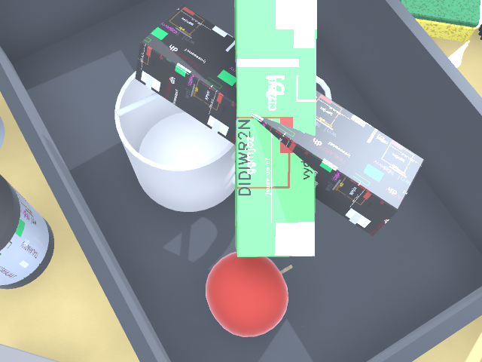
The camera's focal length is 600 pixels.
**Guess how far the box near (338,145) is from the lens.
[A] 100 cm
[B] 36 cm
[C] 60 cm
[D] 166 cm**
B

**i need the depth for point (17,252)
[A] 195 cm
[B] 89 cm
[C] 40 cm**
C

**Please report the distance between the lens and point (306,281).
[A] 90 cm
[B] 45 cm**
B

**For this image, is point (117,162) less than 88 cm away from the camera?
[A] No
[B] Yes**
B

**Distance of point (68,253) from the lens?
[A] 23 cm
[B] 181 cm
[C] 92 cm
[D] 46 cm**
D

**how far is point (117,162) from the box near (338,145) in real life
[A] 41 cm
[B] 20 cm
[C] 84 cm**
B

